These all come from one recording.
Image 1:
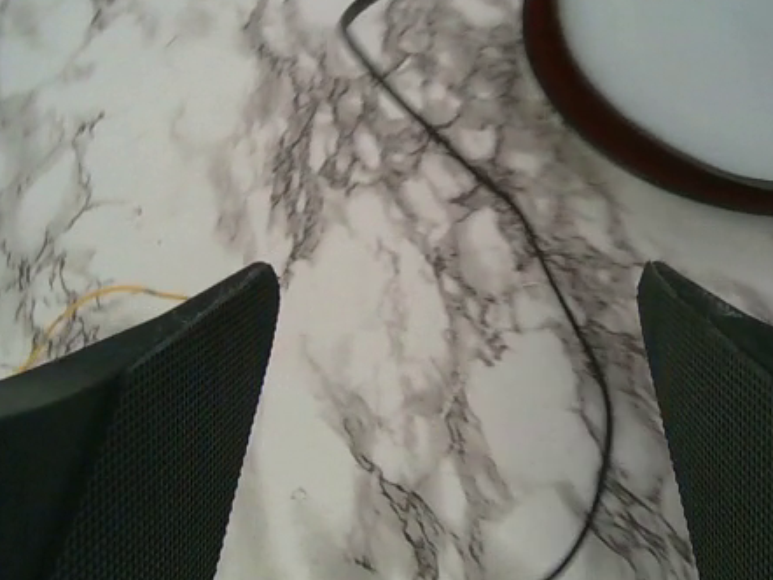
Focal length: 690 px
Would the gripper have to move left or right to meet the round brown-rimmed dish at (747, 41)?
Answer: right
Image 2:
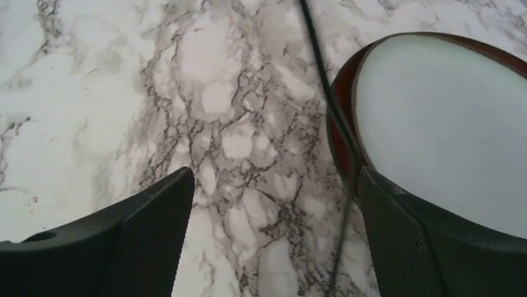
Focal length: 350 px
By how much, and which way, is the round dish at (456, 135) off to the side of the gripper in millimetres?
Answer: 127 mm to the right
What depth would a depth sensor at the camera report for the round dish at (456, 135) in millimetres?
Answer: 239 mm
